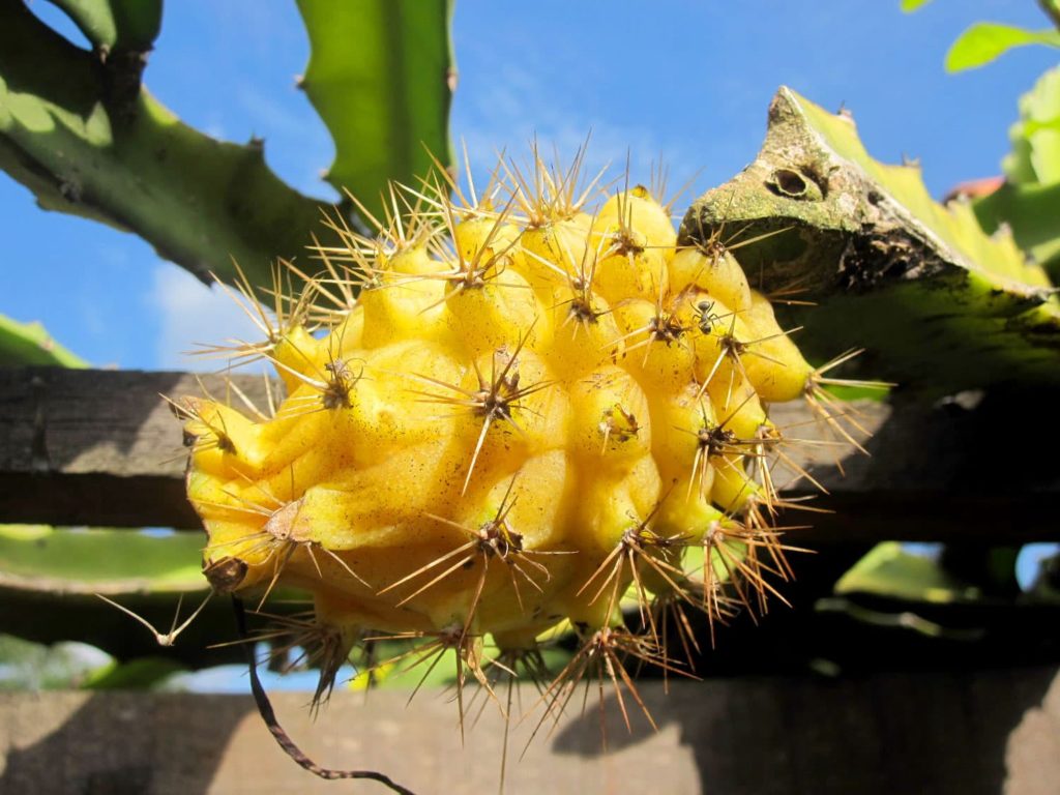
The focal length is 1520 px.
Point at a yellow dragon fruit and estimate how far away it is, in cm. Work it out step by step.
Position in the image: (503, 433)
Opposite edges: (190, 480), (827, 380)
Span in pixels = sqrt((827 - 190)^2 + (480 - 380)^2) = 645 px
Physical span: about 10.0 cm
Depth = focal length * physical span / span in pixels = 1520 * 10.0 / 645 = 23.6 cm
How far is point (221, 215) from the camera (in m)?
0.334
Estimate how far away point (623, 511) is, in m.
0.230
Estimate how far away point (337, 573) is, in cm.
23.1
